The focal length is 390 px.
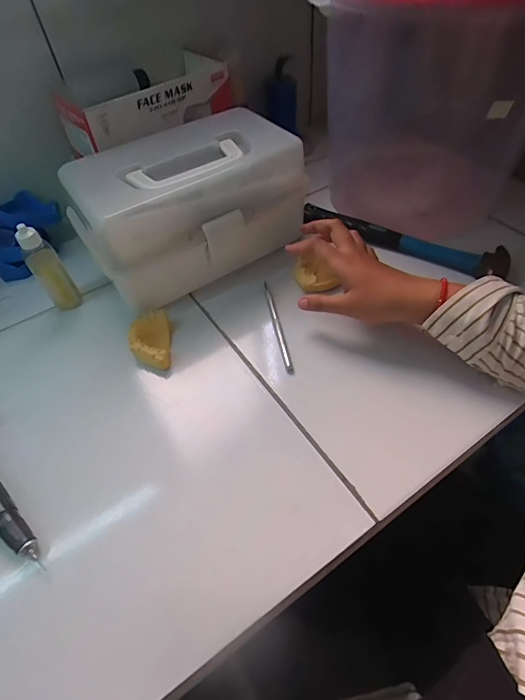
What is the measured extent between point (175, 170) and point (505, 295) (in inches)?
13.51

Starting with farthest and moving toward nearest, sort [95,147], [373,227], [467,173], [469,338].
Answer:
1. [467,173]
2. [373,227]
3. [95,147]
4. [469,338]

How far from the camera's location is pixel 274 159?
0.443 meters

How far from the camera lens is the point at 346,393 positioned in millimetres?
407

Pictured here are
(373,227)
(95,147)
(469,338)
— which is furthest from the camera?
(373,227)

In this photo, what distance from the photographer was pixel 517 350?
335mm

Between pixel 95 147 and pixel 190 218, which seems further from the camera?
pixel 95 147

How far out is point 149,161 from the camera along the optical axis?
0.423 metres

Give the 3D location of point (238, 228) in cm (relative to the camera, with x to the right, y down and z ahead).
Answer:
(-2.7, -13.7, 44.1)

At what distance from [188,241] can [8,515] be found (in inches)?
11.53

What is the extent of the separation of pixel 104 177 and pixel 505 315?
0.407 meters

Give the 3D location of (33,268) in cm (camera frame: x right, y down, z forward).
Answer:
(-24.9, -8.9, 42.5)

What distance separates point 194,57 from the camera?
0.522 meters

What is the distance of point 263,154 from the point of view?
0.433 metres

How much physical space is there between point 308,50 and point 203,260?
1.532ft

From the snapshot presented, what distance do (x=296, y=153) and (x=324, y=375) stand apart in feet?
0.829

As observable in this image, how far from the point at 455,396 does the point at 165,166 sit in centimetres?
38.0

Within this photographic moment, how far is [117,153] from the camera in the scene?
43.6 centimetres

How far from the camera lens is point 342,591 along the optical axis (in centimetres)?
49.5

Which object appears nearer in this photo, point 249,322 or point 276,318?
point 276,318

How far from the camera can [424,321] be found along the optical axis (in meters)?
0.360

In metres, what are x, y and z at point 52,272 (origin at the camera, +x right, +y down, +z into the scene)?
(-0.233, -0.086, 0.433)

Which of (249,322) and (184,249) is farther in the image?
(249,322)
